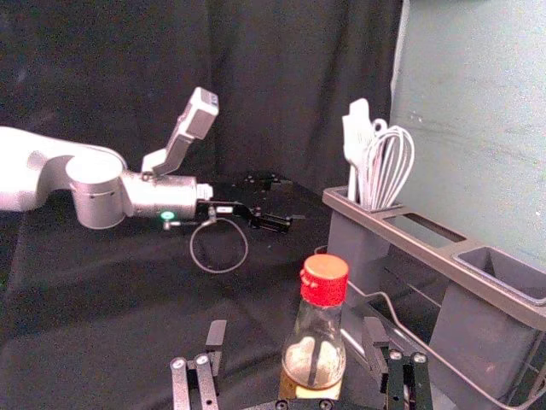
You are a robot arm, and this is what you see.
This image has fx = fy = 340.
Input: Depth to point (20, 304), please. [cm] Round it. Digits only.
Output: 41
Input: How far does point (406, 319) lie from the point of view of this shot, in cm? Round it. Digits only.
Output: 43
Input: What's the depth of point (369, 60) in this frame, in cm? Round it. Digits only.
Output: 88
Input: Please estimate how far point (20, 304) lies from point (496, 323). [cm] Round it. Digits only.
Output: 50
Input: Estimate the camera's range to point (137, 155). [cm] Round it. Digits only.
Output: 80
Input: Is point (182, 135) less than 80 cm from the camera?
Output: Yes
